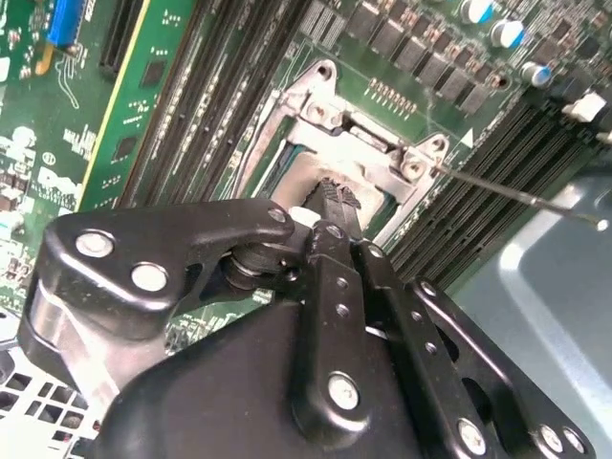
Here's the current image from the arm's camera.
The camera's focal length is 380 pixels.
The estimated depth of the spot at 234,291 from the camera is 0.107 m.
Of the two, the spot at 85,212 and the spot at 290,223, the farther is the spot at 290,223.
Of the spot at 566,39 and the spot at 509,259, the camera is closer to the spot at 566,39.
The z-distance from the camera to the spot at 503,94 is 0.147 m.
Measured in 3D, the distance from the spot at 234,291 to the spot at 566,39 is 0.146 m.
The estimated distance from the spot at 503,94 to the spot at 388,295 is 0.102 m.
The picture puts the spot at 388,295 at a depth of 0.099 m.
